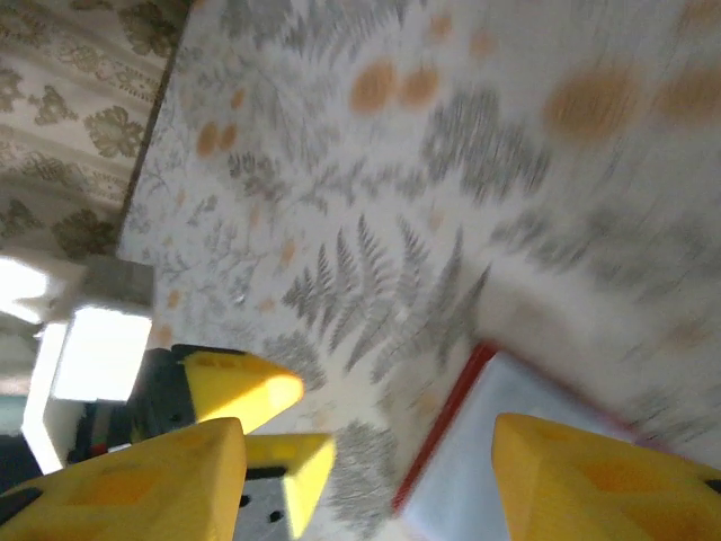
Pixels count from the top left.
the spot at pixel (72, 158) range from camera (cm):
54.9
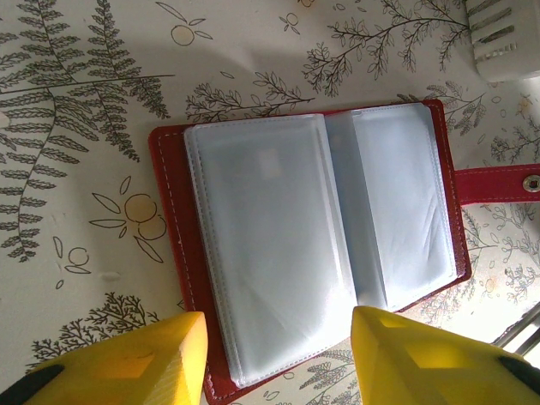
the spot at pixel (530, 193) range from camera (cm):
18.3
